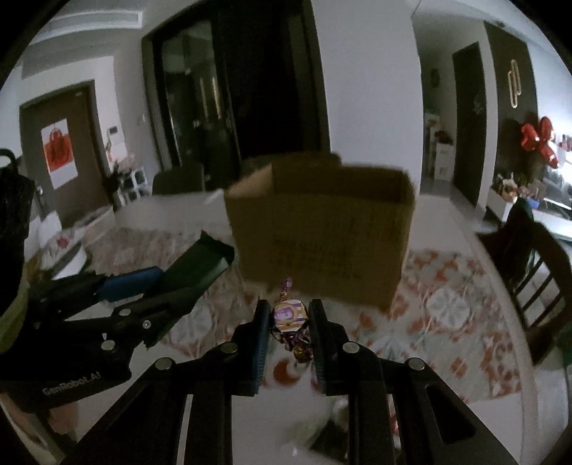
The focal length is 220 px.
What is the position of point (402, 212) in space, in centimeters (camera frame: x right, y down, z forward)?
(10.7, -3.2, 18.8)

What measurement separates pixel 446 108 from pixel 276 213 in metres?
3.881

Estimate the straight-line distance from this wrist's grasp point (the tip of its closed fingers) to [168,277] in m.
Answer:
0.097

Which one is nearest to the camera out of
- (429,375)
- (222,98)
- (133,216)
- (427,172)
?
(429,375)

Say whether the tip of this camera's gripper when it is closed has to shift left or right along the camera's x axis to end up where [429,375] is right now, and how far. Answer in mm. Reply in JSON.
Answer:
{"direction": "right", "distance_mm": 49}

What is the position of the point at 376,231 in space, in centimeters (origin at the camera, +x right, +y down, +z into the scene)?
(8.8, -1.5, 21.0)

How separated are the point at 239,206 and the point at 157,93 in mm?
2080

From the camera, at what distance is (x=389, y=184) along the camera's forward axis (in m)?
0.305

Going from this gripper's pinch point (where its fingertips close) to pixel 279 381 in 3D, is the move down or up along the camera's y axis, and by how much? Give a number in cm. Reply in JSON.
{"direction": "down", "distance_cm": 11.0}

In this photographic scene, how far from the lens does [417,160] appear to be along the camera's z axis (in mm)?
1138

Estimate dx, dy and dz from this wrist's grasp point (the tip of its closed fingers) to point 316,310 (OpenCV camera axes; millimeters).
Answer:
(13, -4, -22)

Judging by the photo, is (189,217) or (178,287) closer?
(178,287)

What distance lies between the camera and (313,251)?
261 millimetres

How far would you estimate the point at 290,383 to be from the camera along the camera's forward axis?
8.07 inches

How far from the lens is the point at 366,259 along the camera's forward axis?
0.236 meters

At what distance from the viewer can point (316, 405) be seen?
7.05 inches

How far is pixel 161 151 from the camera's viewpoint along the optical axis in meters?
1.653

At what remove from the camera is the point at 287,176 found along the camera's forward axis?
37.2 cm

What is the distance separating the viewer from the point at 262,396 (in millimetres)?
194

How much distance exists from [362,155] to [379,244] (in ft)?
4.009

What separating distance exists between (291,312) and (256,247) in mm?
195

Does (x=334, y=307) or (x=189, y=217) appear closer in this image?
(x=334, y=307)

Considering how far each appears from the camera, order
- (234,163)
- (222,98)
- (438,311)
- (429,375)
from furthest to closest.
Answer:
(234,163) > (222,98) > (438,311) > (429,375)

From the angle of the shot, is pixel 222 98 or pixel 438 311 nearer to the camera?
pixel 438 311

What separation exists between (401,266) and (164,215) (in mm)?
742

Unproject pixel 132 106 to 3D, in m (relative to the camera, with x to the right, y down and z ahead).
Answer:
(-1.541, -1.378, 1.417)

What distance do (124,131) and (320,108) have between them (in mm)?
2027
